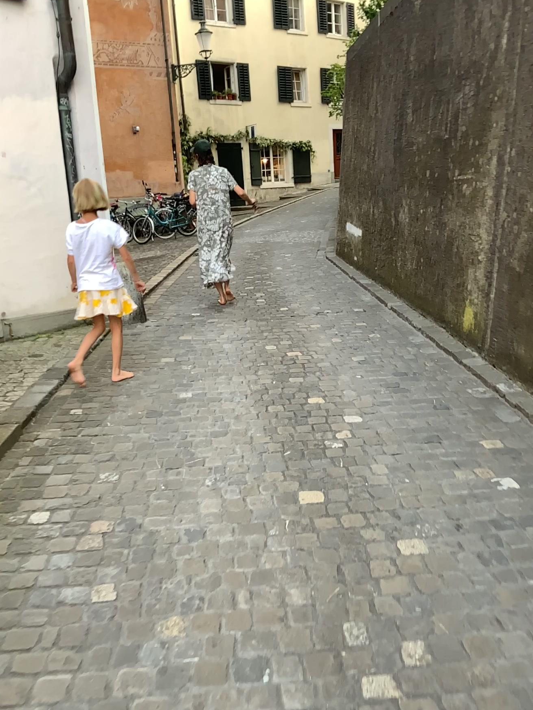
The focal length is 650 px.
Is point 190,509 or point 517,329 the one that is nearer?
point 190,509

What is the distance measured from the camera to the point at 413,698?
1.75m

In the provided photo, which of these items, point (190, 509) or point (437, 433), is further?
point (437, 433)

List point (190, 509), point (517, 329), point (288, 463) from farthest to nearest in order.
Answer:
point (517, 329)
point (288, 463)
point (190, 509)

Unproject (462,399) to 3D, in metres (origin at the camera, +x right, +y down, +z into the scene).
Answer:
(1.15, 0.26, 3.83)

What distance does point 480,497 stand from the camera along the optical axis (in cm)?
274

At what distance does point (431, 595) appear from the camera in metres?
2.15

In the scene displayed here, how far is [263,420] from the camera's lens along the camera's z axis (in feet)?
11.8

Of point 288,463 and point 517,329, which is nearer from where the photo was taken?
point 288,463

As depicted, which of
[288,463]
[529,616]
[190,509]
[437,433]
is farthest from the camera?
[437,433]

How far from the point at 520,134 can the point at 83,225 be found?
8.96 feet

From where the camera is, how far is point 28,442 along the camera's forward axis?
3350 mm

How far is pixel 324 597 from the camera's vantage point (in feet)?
7.06

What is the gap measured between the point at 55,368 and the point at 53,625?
257 cm

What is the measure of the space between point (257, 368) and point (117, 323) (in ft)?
3.21

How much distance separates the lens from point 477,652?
1900mm

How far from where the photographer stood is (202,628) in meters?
2.03

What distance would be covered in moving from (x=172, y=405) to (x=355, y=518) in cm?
157

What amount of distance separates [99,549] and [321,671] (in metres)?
1.00

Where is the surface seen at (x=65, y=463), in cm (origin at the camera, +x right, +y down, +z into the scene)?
(-96, 52, 312)

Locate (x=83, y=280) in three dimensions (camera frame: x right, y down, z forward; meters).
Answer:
(-1.13, -0.46, 4.05)

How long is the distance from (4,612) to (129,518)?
0.62m

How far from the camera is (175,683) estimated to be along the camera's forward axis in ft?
5.99
